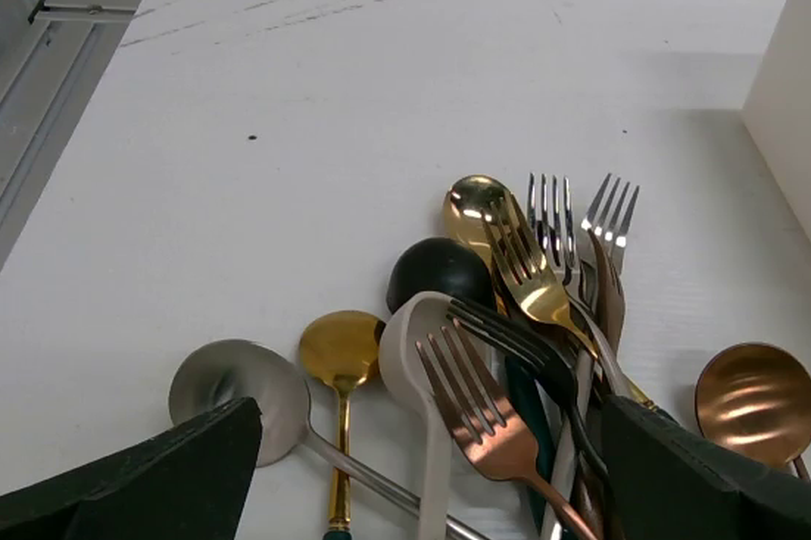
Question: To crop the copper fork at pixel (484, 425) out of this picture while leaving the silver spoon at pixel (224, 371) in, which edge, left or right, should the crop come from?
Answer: right

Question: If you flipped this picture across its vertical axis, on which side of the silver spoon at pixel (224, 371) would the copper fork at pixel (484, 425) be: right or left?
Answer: left

